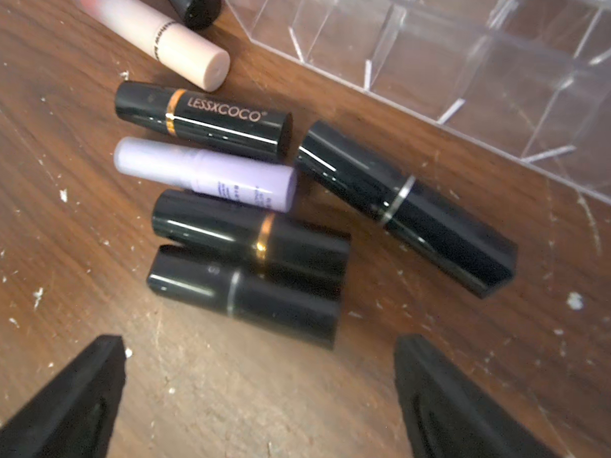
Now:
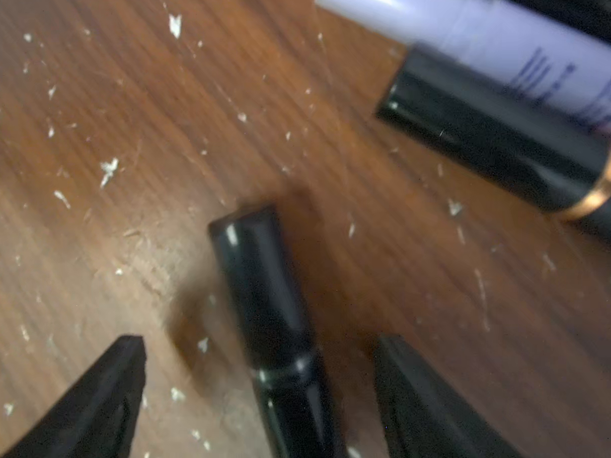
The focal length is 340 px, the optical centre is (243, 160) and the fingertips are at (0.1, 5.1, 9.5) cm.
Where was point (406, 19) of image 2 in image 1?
[161, 171]
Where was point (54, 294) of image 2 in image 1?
[15, 391]
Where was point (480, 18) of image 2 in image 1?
[190, 164]
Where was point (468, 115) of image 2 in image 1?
[190, 216]
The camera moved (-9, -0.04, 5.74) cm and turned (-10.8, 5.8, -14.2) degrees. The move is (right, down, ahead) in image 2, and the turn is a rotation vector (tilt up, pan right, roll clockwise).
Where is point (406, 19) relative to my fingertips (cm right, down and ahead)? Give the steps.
In image 1: (161, 171)
Lens distortion: small
With the camera's turn undone = (161, 171) rotated by (10.8, -5.8, 14.2) degrees = (130, 80)
Parallax in x = 130 - 406 = -276 px
Pixels from centre = 130 - 243 = -113 px
Depth = (focal length · move right - pixels from centre · move ahead) / parallax = (340 · (-9) - (-113) · 5.74) / (-276) = (-3060 - (-648.62)) / (-276) = -2411.38 / (-276) = 8.7 cm
Right of the camera ≈ 4.2 cm
Down from the camera ≈ -3.4 cm
From the fingertips = (right, down, depth) - fingertips = (4.2, -3.4, 8.7) - (0.1, 5.1, 9.5) = (4.1, -8.5, -0.8) cm
If I closed now, would that point be between the fingertips? no
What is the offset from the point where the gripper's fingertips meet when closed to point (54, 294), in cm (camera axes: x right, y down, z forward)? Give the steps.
In image 1: (15, 391)
Lens distortion: small
With the camera's turn undone = (15, 391) rotated by (10.8, -5.8, 14.2) degrees = (-58, 258)
Parallax in x = -58 - 54 = -112 px
Pixels from centre = -58 - 243 = -301 px
Depth = (focal length · move right - pixels from centre · move ahead) / parallax = (340 · (-9) - (-301) · 5.74) / (-112) = (-3060 - (-1727.74)) / (-112) = -1332.26 / (-112) = 11.9 cm
Right of the camera ≈ -6.7 cm
Down from the camera ≈ 4.4 cm
From the fingertips = (right, down, depth) - fingertips = (-6.7, 4.4, 11.9) - (0.1, 5.1, 9.5) = (-6.8, -0.7, 2.4) cm
If I closed now, would that point be between the fingertips? no
